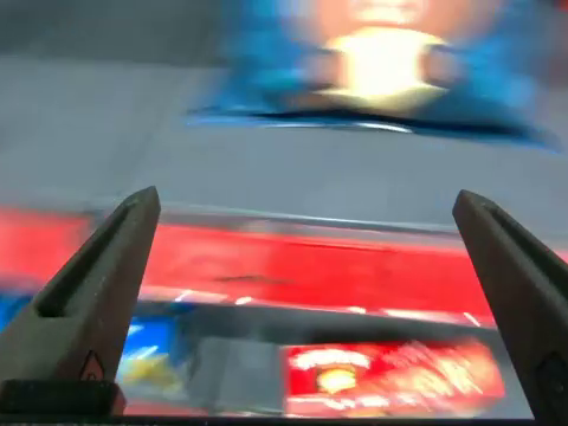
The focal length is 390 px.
The blue bag at (379,59) is how far from the camera? In inches, please. No need to be exact.

8 inches

For this image, determine the depth of point (266,155). In inches, please. No need to be exact.

8 inches

For this image, is point (193,224) less than 10 inches away from the camera? (Y/N)

Y

In this picture, how far from the camera is point (153,174)? In inches, please. No need to be exact.

8 inches

Point (353,97) is how far from point (266,155)? In inches, please. No need to be exact.

2 inches

